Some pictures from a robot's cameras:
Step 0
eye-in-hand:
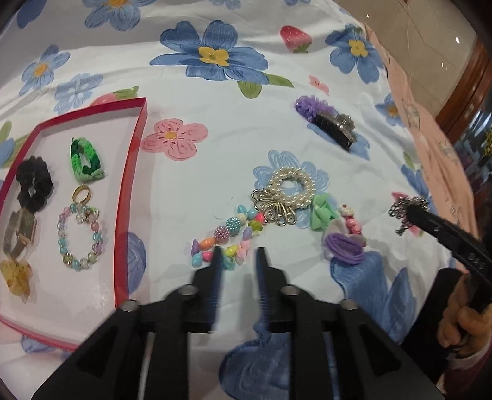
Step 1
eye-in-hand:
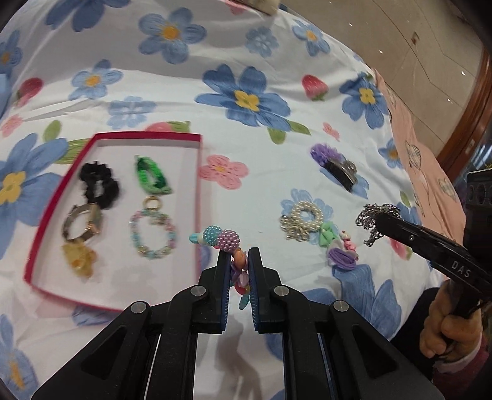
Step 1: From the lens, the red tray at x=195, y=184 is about 279 mm away.
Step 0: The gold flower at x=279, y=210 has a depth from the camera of 197 mm.
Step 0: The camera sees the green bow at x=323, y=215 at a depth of 191 mm.
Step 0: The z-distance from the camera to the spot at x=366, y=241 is 206 mm.
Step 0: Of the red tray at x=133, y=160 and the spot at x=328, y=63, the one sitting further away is the spot at x=328, y=63.
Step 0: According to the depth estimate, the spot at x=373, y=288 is 150 mm from the camera.
